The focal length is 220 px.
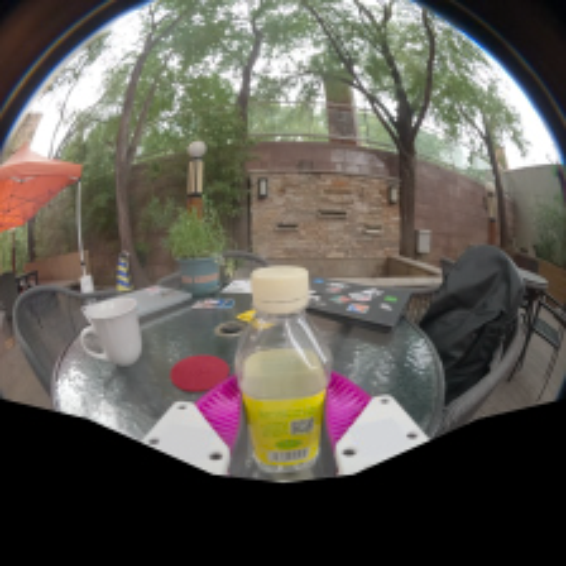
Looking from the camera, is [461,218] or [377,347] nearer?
[377,347]

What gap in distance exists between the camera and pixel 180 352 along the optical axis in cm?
32.8

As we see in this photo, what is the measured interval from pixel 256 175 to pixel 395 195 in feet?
7.72

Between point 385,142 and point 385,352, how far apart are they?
4148 millimetres

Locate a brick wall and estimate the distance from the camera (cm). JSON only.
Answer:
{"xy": [329, 203], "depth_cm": 328.6}

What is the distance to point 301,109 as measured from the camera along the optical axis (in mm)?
2871

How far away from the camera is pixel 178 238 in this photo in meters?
0.62

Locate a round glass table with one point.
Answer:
[380, 372]

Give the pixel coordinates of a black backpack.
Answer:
[473, 304]

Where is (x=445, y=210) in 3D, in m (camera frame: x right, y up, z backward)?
(3.375, 1.479, -3.491)

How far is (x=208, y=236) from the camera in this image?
25.16 inches

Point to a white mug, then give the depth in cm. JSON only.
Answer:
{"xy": [112, 334], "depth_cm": 23.6}

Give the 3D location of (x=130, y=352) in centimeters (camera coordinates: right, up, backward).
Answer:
(-23.8, -10.9, -26.5)

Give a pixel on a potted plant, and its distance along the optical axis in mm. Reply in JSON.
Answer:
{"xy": [198, 243], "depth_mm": 624}

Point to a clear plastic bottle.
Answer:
(284, 380)

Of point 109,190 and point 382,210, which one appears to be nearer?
point 109,190

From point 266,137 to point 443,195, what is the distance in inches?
143.61

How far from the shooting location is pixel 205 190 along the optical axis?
8.275 ft

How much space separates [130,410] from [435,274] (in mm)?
2913

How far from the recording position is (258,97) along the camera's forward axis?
274.7 cm

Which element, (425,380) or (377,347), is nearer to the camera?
(425,380)

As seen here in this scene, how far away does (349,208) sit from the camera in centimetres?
332.2

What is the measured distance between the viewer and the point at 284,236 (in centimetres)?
337.9
